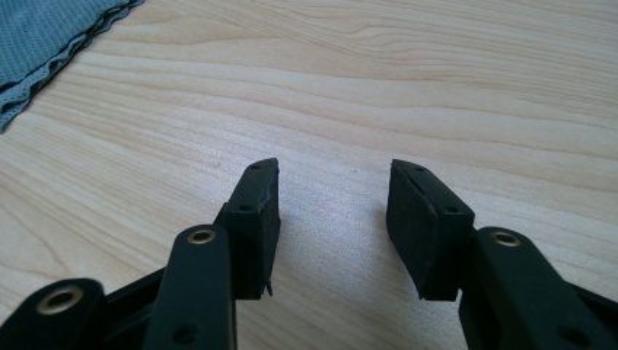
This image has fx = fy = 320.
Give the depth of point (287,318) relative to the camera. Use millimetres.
97 millimetres from the camera.

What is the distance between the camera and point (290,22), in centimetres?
The camera is 16.8 centimetres from point (290,22).

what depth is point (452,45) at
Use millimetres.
Estimated at 155 millimetres.

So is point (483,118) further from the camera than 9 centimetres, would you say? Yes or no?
yes

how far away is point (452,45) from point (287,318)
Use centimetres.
Looks like 14.5 centimetres.

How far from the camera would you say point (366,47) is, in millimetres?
Point (366,47) sits about 156 millimetres away.

